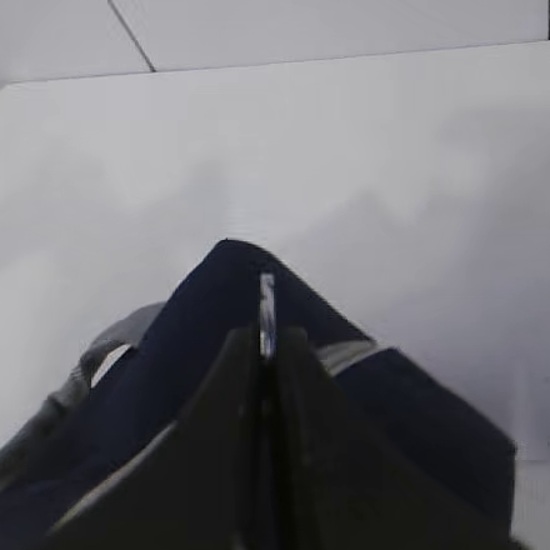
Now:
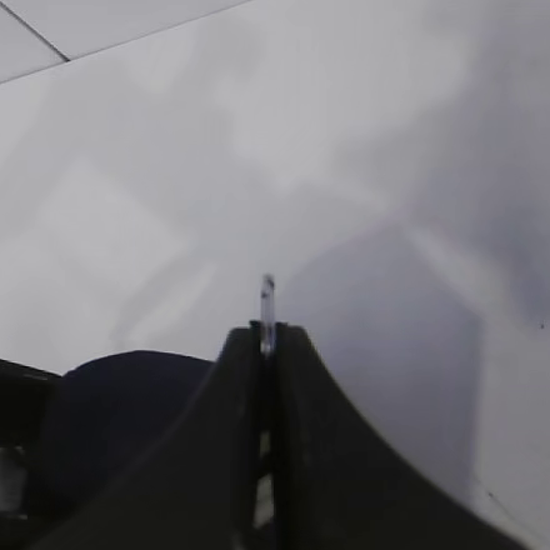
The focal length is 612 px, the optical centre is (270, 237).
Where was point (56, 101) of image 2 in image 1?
[137, 104]
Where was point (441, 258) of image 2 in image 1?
[472, 306]
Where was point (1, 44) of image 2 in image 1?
[100, 43]
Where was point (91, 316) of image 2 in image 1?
[139, 295]
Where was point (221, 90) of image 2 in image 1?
[295, 126]
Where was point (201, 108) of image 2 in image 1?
[274, 137]
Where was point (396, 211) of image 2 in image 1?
[438, 260]
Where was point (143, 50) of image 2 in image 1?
[227, 77]
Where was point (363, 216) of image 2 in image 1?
[407, 258]
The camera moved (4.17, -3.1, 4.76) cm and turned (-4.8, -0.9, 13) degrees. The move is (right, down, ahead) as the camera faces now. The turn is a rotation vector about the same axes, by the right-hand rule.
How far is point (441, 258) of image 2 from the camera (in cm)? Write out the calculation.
In image 1: (472, 306)
Lens distortion: small
Without the rotation = (472, 306) rotated by (4.8, 0.9, -13) degrees = (487, 207)
Disparity in y = 207 − 258 = -51 px
Pixels from centre = 207 − 237 = -30 px
Depth = (focal length × move down − pixels from centre × move ahead) ÷ disparity = (612 × (-3.1) − (-30) × 4.76) ÷ (-51) = (-1897.2 − (-142.8)) ÷ (-51) = -1754.4 ÷ (-51) = 34.4 cm
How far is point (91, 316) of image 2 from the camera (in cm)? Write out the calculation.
In image 1: (139, 295)
Lens distortion: small
Without the rotation = (139, 295) rotated by (4.8, 0.9, -13) degrees = (160, 270)
Disparity in x = 160 − 91 = 69 px
Pixels from centre = 160 − 270 = -110 px
Depth = (focal length × move right − pixels from centre × move ahead) ÷ disparity = (612 × 4.17 − (-110) × 4.76) ÷ 69 = (2552.04 − (-523.6)) ÷ 69 = 3075.64 ÷ 69 = 44.6 cm
